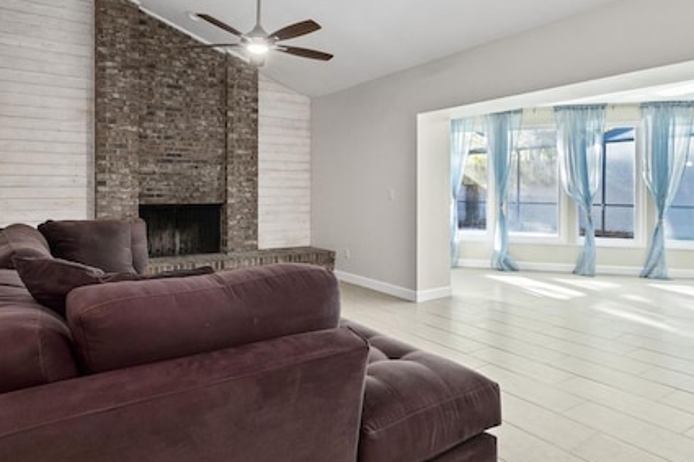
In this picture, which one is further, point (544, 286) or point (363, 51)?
point (544, 286)

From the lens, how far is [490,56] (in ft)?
14.2

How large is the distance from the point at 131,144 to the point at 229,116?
4.42 feet

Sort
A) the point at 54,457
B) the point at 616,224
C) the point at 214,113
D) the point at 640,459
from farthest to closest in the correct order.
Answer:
the point at 616,224, the point at 214,113, the point at 640,459, the point at 54,457

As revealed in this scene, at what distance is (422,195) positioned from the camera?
17.4ft

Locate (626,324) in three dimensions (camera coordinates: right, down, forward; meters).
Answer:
(2.58, 0.84, 4.67)

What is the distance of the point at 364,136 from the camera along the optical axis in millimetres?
5926

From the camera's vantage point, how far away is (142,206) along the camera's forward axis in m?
5.67

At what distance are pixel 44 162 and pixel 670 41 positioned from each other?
19.0ft

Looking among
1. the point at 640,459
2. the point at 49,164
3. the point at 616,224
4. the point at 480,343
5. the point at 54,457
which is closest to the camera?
the point at 54,457

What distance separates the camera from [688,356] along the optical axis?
3829mm

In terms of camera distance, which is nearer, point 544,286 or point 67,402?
point 67,402

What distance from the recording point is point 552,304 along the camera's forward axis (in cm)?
540

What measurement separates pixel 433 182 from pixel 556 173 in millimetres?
3281

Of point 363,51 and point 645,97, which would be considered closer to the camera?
point 363,51

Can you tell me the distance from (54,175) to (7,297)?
14.6ft

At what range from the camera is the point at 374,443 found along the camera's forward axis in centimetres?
147

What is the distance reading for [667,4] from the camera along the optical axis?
3.21 metres

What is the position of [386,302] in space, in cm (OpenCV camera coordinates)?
(41, 78, 531)

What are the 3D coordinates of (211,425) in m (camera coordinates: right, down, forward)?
(-0.31, 0.44, 1.08)

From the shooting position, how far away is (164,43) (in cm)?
554

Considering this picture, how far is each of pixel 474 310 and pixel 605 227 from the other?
12.2 feet

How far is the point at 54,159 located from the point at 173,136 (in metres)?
1.41
